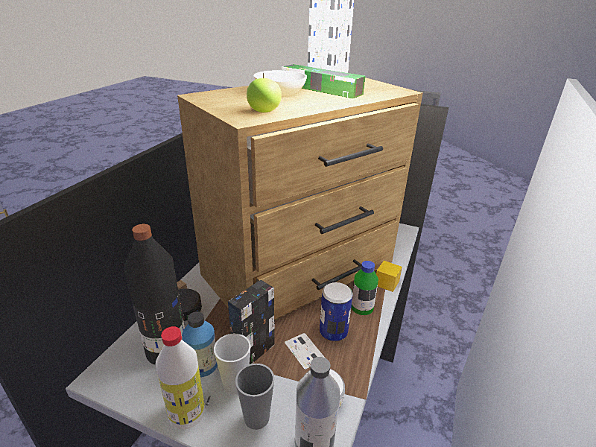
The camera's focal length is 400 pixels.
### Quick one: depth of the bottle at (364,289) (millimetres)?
938 mm

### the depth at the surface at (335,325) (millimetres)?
878 mm

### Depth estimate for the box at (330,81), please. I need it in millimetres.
874 mm

